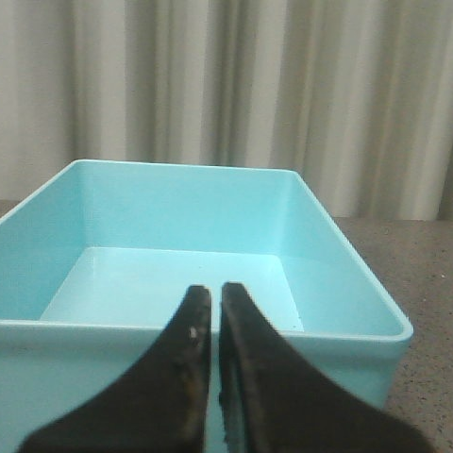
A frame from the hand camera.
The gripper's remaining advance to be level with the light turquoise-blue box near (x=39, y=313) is 9.2 in.
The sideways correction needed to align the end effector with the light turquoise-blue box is 5.5 in to the left.
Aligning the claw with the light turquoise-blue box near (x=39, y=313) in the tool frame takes 5.5 in to the left and 5.6 in down.
